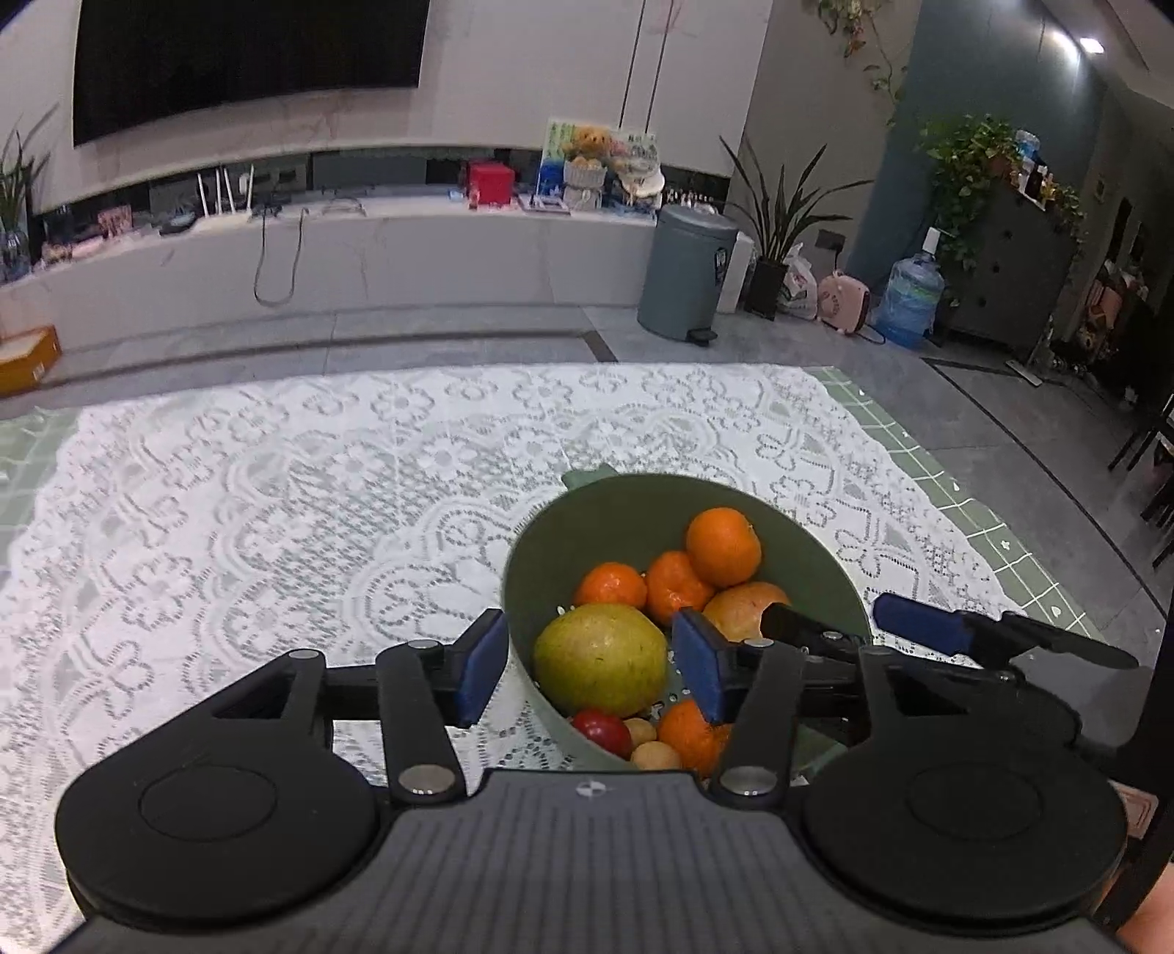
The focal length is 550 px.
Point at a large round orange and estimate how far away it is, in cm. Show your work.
Location: (723, 548)
Endpoints: (706, 511), (739, 583)
Apparent size = √((739 − 706)² + (583 − 511)²) = 79 px
Real size ≈ 4.8 cm
Distance = focal length × real size / apparent size = 550 × 4.8 / 79 = 33.4 cm
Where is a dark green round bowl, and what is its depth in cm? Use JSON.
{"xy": [629, 518], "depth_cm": 33.8}
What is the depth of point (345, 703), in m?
0.09
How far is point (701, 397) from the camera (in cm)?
58.9
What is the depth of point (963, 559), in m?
0.45
